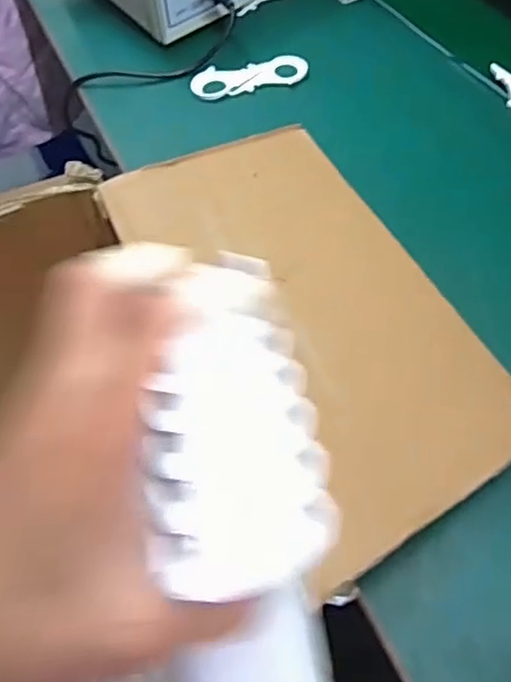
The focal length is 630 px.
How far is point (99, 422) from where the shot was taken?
8.93 inches

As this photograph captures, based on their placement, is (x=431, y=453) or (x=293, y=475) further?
(x=431, y=453)

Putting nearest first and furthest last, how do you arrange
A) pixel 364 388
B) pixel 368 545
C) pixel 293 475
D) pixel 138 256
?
pixel 293 475 < pixel 138 256 < pixel 368 545 < pixel 364 388

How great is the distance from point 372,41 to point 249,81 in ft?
0.532

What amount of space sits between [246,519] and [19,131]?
104.3 cm

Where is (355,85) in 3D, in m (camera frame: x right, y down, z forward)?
(0.108, -0.287, 0.666)

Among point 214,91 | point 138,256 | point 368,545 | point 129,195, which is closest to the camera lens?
point 138,256

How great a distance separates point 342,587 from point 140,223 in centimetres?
32.2

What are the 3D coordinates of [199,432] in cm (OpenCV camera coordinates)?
(-1.5, 2.4, 22.2)

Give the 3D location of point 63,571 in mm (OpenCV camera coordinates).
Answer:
(-50, 58, 218)

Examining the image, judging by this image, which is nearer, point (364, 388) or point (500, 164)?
point (364, 388)

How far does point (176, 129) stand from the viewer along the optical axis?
2.209ft

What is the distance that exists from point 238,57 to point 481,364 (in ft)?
1.486

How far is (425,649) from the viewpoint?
1.425ft

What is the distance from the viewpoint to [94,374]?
0.232 m

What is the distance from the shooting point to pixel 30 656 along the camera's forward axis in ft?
0.726

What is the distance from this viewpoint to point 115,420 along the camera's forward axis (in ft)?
0.739

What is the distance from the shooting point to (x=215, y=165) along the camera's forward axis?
60.5 centimetres

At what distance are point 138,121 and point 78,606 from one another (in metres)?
0.556

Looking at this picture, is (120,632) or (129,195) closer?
(120,632)

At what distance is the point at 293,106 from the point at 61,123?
2.014 ft

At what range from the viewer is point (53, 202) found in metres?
0.621

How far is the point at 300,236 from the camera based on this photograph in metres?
0.563
